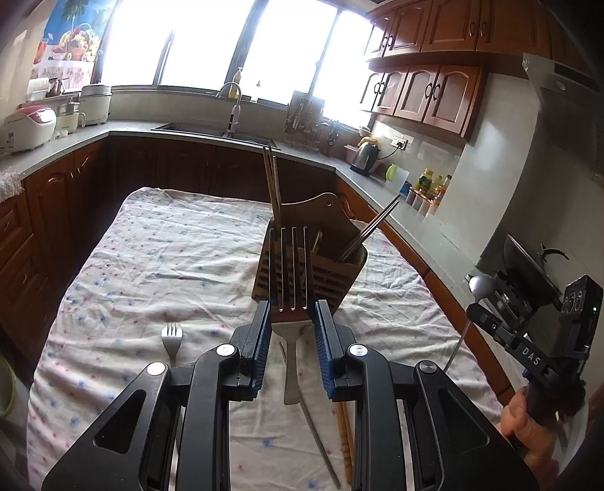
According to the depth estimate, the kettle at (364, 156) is 1408 mm from the camera.
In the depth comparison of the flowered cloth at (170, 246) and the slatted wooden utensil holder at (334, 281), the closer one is the slatted wooden utensil holder.
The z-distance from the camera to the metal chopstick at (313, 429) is 215 mm.
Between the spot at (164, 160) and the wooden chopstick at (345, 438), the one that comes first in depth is the wooden chopstick at (345, 438).
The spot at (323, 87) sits 1679 mm from the camera.
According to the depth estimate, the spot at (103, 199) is 1098 mm from the camera.
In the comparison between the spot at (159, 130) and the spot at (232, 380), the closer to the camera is the spot at (232, 380).
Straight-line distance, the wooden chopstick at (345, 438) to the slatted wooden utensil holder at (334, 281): 226 mm.
